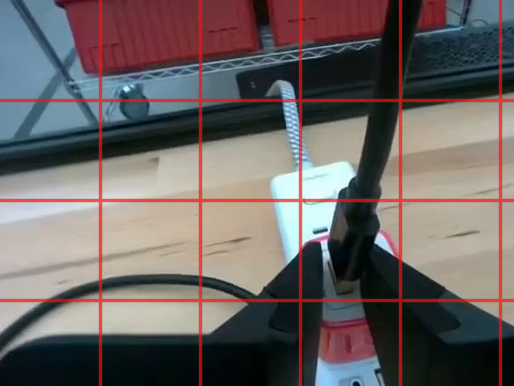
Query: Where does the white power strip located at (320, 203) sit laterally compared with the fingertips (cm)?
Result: 0.4 left
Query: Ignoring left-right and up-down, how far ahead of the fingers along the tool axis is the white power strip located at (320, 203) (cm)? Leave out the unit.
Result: 5.4
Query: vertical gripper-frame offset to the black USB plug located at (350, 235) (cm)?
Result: 1.6 up
